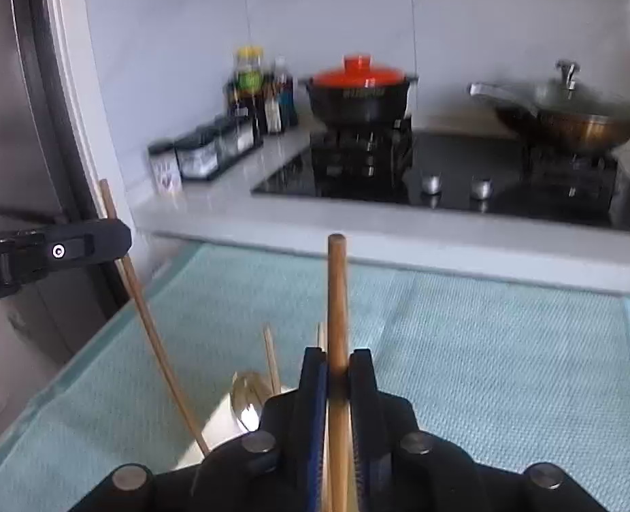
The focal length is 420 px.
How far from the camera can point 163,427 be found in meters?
0.436

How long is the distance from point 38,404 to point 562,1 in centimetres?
131.7

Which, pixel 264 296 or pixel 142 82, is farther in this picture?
pixel 142 82

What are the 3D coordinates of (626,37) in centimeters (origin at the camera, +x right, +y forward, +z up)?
(76.5, 71.4, 54.1)

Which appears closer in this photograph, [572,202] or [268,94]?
[572,202]

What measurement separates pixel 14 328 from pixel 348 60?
83.67 inches

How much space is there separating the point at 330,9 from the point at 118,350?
97.7 centimetres

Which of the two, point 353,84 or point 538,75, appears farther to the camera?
point 538,75

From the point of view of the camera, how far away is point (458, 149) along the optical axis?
89.5 cm

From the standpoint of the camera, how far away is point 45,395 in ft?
1.568

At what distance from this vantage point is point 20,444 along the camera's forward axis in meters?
0.405

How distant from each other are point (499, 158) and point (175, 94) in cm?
75.5

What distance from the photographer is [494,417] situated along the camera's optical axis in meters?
0.397

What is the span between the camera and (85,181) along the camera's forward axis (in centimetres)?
74.3

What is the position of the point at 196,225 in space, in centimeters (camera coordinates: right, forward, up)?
(-22.5, 77.0, 5.7)

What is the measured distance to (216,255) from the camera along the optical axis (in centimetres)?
73.1

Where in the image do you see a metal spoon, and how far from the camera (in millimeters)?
(247, 400), 314 millimeters

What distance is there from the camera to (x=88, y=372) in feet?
1.700
